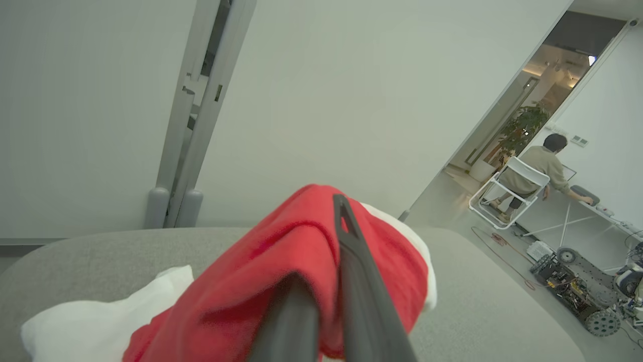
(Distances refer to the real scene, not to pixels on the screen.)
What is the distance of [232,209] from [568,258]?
9.243ft

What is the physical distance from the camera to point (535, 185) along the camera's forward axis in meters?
2.36

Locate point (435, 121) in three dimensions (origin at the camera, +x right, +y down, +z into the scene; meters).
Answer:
(0.398, -0.205, 0.852)

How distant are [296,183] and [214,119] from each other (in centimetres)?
29.8

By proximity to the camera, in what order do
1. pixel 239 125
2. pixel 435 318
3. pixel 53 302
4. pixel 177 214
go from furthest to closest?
pixel 177 214, pixel 239 125, pixel 435 318, pixel 53 302

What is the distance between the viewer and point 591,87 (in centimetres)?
232.3

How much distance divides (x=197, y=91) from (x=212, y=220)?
354mm

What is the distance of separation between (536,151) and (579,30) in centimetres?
144.1

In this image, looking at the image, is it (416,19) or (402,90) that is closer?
(416,19)

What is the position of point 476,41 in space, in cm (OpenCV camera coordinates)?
(45.8, -41.1, 70.6)

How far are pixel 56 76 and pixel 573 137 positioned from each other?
368.6 centimetres

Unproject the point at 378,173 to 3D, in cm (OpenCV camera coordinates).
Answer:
(20.5, -2.7, 88.4)

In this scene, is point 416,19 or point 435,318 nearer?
point 435,318

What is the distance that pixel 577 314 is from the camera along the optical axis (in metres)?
1.90

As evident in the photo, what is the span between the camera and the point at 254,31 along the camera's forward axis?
1.458 feet

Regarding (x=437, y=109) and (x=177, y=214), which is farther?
(x=437, y=109)

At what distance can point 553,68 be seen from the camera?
3.04 metres

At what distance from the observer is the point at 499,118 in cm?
348.7

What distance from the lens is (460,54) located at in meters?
0.71

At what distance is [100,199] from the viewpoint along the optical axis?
49.8 centimetres

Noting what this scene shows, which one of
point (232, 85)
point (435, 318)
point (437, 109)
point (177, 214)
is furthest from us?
point (437, 109)

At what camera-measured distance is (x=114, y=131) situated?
43.8 cm

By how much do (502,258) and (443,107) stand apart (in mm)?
2160
